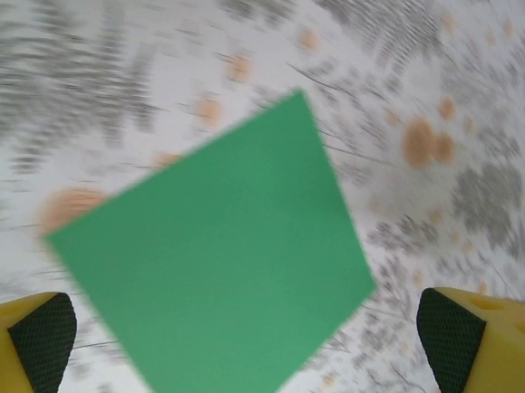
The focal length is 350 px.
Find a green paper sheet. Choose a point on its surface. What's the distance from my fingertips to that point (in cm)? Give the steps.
Where the fingertips would meet: pixel (244, 305), depth ≈ 9.4 cm
Green paper sheet: pixel (221, 268), depth ≈ 23.0 cm
Ahead = object depth - fingertip depth = 23.0 - 9.4 = 13.6 cm
Right of the fingertips ≈ -1.2 cm
Down from the fingertips ≈ 2.6 cm
Straight-line distance = sqrt(ahead^2 + right^2 + down^2) = sqrt(13.6^2 + (-1.2)^2 + 2.6^2) = 13.9 cm
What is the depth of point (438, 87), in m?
0.34
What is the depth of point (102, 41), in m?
0.18
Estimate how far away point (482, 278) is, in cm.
40.5
